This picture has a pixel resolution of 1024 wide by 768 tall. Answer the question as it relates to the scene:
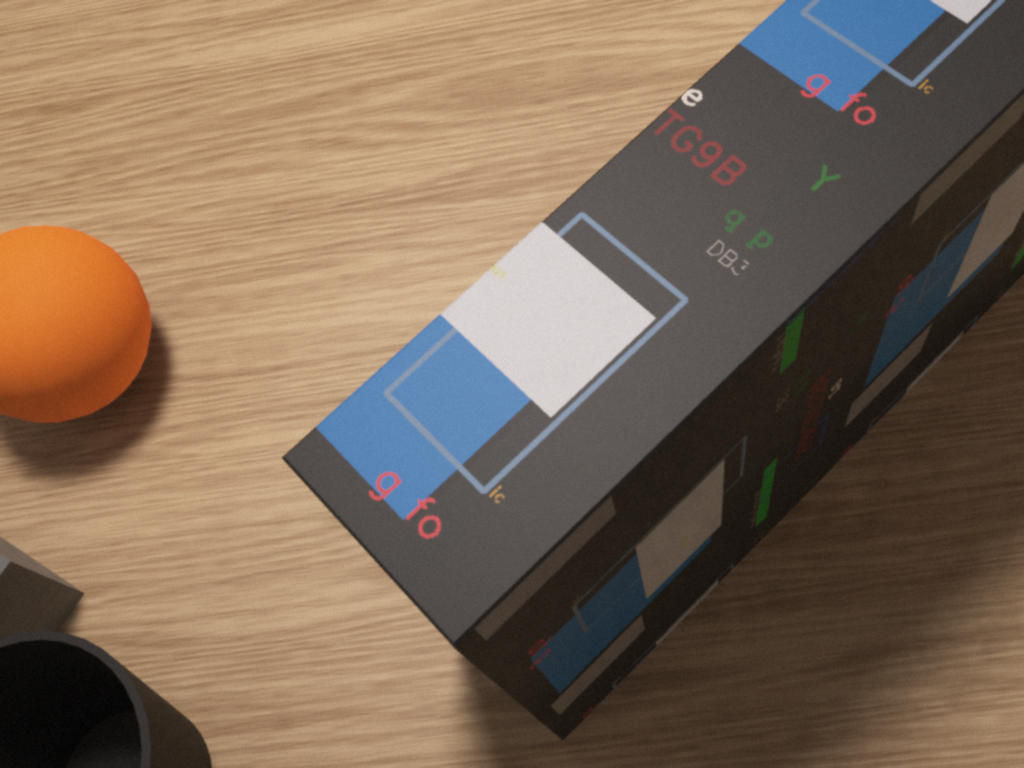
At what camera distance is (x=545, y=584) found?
0.832 feet

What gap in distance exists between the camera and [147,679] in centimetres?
45.4

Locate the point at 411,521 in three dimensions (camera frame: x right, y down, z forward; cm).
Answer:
(-2.2, 3.0, 24.7)

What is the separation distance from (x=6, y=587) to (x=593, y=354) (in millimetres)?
282

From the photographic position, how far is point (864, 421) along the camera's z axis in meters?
0.422

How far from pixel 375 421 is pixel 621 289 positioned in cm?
6.4

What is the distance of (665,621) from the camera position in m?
0.404

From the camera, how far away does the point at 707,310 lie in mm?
256

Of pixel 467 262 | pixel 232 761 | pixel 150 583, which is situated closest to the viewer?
pixel 232 761

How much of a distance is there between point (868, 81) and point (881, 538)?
0.213 meters

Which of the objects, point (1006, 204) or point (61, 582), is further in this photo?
point (61, 582)

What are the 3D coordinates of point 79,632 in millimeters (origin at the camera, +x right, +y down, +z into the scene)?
(-178, 102, 466)

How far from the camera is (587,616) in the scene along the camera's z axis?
0.307m

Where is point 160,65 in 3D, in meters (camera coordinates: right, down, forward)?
(-0.179, -0.162, 0.577)

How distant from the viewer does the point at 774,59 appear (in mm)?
279

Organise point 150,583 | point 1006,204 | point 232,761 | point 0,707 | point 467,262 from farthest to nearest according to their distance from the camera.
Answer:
point 467,262, point 150,583, point 232,761, point 0,707, point 1006,204

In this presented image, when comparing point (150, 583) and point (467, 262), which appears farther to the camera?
point (467, 262)

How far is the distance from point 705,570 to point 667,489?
0.126 m

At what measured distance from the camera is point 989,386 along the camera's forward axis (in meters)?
0.447

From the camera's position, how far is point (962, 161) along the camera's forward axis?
0.875ft

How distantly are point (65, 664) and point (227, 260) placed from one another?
0.202 meters

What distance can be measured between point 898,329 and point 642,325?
0.129 meters

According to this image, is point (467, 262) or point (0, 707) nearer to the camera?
point (0, 707)
